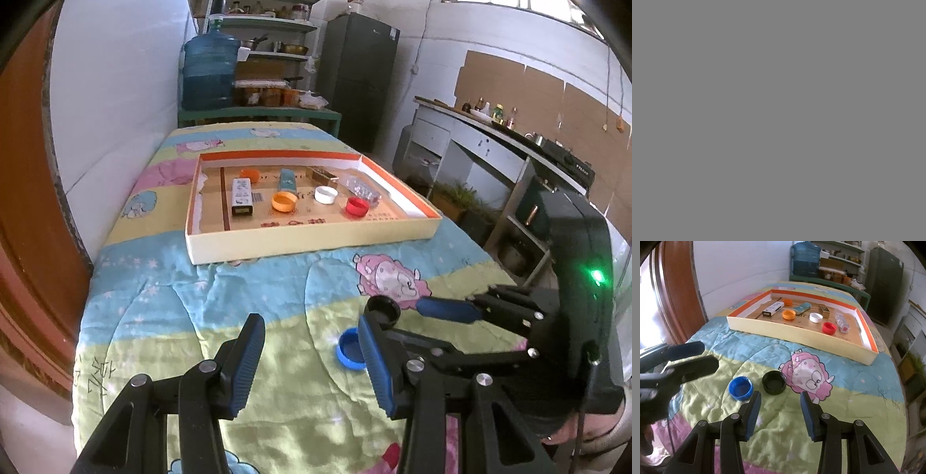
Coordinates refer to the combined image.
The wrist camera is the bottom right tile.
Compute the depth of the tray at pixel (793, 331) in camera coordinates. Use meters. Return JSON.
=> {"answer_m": 0.183}
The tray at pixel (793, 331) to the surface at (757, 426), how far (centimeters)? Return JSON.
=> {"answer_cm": 14.5}
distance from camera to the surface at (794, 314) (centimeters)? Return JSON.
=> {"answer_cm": 24.8}
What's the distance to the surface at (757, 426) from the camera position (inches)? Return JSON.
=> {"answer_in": 4.2}
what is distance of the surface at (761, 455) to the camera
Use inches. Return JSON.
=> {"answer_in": 3.3}
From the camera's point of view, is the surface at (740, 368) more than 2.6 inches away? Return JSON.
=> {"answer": true}
